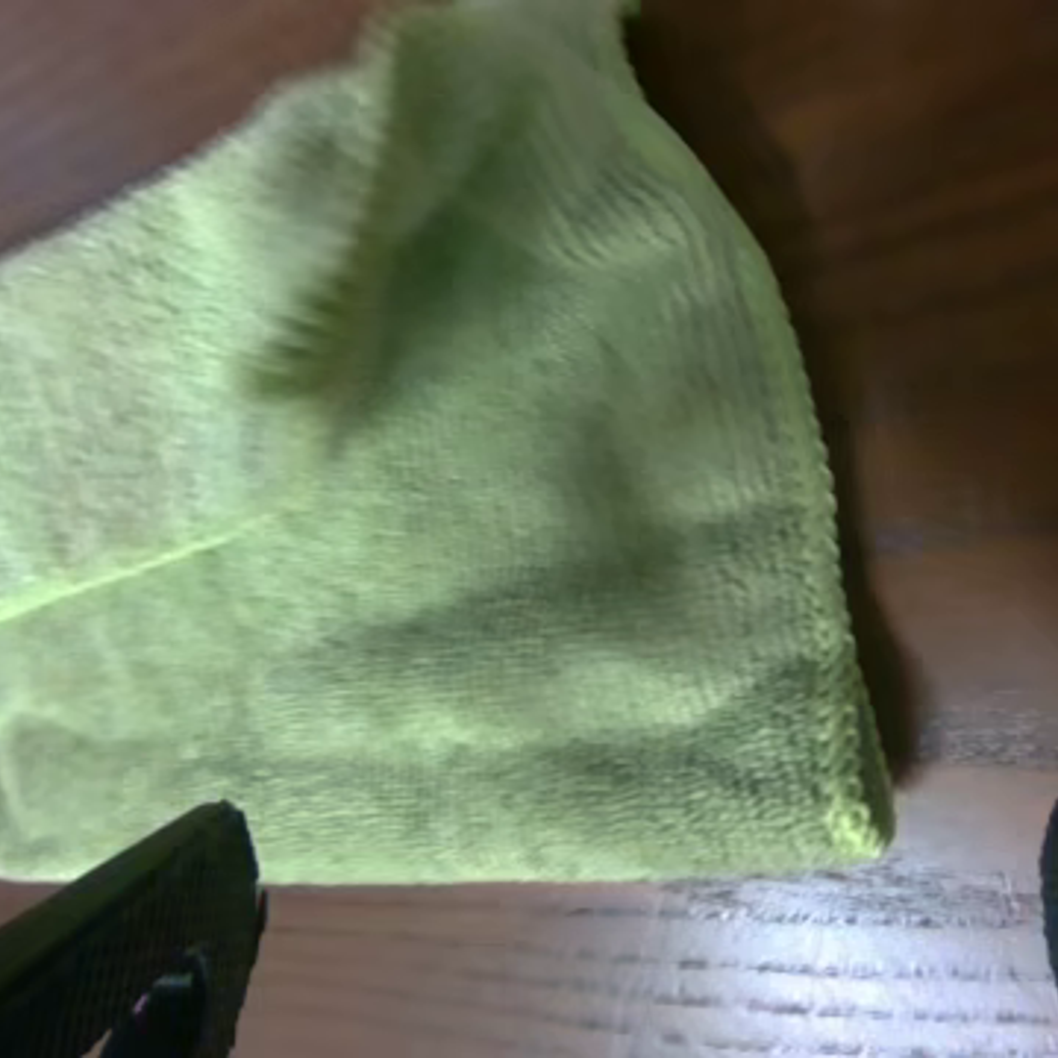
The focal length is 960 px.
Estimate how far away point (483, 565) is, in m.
0.135
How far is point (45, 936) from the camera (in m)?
0.070
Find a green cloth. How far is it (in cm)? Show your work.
Position in the image: (298, 512)
Opposite edges: (285, 86), (297, 880)
Apparent span = sqrt((297 - 285)**2 + (880 - 86)**2) = 794 px
Actual span ~ 12.1 cm
Depth = focal length * actual span / apparent span = 960 * 12.1 / 794 = 14.6 cm
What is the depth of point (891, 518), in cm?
11.9
